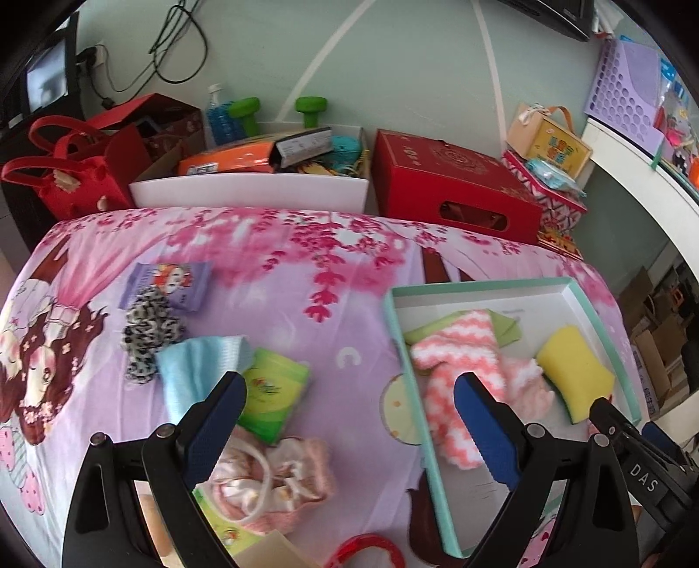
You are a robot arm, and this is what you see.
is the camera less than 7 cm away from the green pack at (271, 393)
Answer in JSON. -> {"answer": false}
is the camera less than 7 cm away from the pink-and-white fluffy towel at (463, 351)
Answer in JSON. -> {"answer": false}
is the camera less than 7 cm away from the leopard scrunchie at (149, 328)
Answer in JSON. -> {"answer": false}
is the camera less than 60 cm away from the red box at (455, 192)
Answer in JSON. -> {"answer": true}
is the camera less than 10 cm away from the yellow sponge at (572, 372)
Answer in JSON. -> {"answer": false}
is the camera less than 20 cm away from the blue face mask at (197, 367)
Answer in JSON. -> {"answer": true}
